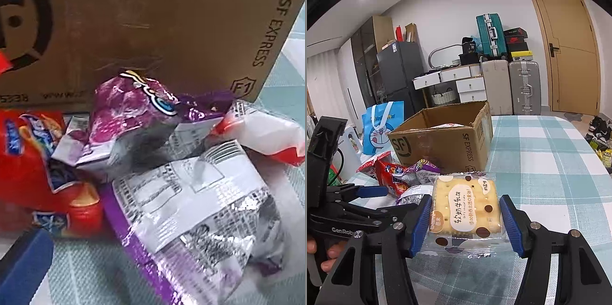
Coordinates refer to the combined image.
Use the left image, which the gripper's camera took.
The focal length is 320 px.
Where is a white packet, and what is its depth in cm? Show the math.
Location: (266, 130)
Edge pixels: (258, 153), (271, 112)
Apparent span = √((271 - 258)² + (153 - 112)²) = 43 px
Physical span ≈ 2.3 cm
Distance from the camera = focal length · physical span / apparent span = 320 · 2.3 / 43 = 17.1 cm
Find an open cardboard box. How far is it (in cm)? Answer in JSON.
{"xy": [111, 21], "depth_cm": 15.0}
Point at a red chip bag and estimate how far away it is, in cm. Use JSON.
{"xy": [18, 171], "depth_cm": 11.1}
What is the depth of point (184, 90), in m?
0.20
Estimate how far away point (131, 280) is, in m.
0.14
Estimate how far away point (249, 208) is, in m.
0.13
